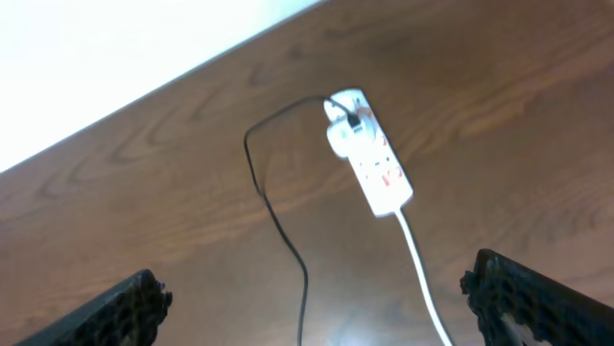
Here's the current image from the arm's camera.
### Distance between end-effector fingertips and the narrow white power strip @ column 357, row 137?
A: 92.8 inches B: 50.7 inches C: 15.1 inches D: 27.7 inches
C

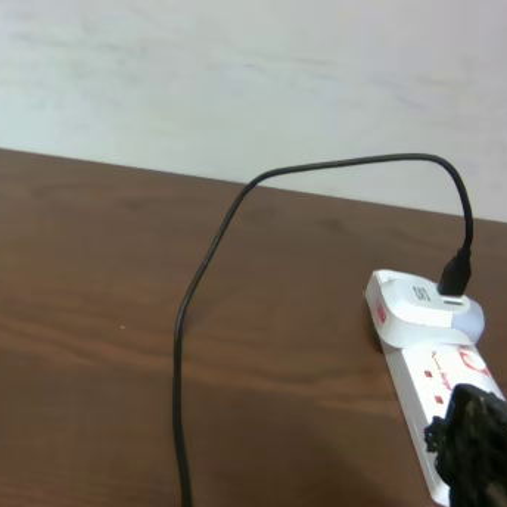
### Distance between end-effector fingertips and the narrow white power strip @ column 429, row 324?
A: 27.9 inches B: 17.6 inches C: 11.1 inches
C

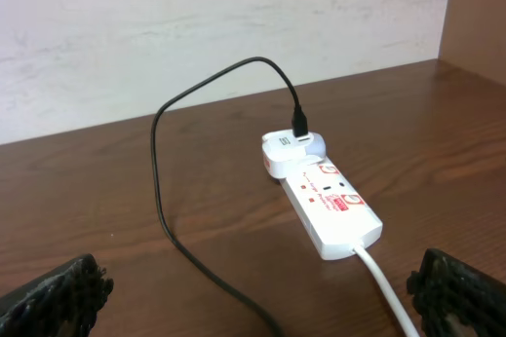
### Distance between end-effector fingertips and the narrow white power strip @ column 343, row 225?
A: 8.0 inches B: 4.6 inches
A

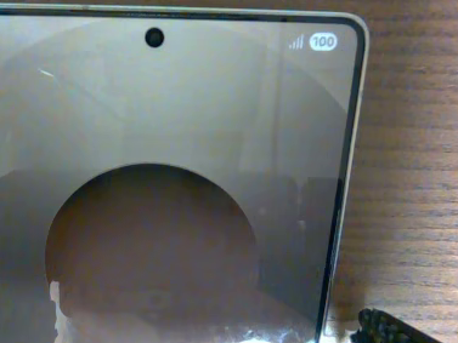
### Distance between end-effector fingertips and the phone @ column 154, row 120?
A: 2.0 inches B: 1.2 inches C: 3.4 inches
A

